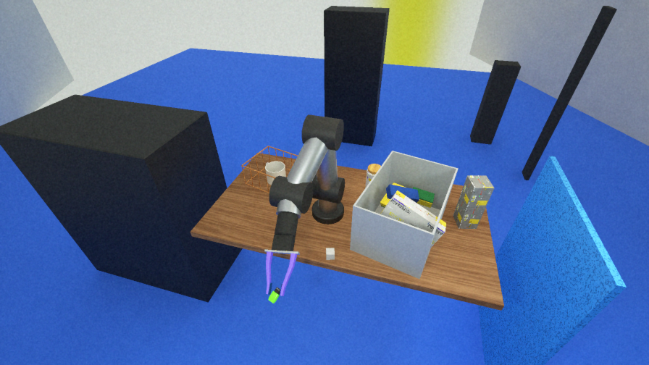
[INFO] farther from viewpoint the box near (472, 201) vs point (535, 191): point (535, 191)
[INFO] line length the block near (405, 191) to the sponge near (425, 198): 10 centimeters
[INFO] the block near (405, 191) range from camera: 116 centimeters
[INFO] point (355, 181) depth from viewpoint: 145 centimeters
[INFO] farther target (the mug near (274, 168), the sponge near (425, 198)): the mug
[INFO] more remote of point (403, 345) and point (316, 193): point (403, 345)
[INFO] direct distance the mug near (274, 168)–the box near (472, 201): 87 centimeters
